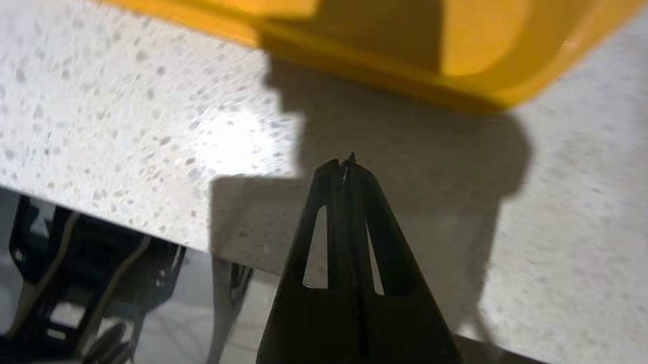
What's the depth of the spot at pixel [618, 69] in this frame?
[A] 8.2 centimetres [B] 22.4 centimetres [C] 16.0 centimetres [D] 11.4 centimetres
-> [C] 16.0 centimetres
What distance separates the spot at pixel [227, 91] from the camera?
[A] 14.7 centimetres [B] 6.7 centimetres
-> [A] 14.7 centimetres
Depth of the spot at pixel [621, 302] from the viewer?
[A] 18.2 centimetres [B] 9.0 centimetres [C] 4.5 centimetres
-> [A] 18.2 centimetres
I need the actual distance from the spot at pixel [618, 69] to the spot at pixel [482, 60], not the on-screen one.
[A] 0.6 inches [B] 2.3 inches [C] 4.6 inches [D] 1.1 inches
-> [B] 2.3 inches
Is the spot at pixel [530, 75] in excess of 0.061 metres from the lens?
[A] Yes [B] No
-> [A] Yes
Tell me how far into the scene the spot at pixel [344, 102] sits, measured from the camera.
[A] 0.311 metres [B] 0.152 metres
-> [B] 0.152 metres
